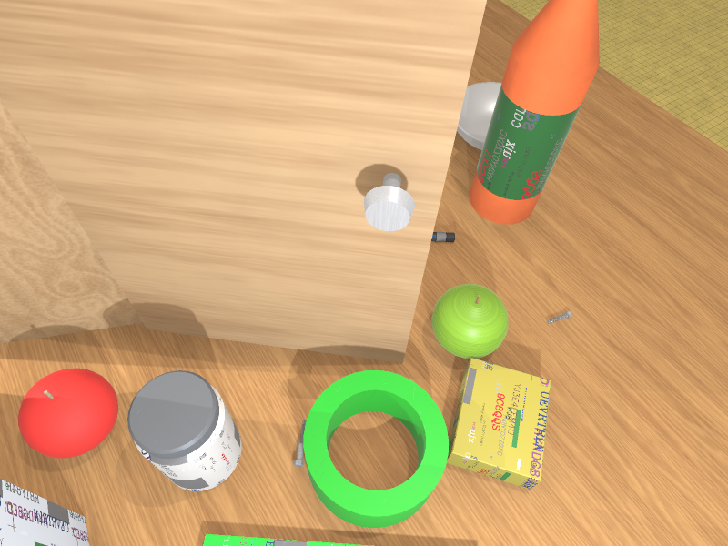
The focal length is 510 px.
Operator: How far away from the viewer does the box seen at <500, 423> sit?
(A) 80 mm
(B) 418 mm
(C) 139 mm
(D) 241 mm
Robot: B
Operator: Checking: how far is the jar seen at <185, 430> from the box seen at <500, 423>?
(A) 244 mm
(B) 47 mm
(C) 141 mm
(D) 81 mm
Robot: A
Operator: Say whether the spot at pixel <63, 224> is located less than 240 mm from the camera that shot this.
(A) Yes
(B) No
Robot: B
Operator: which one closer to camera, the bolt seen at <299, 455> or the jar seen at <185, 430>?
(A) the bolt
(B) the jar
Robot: B
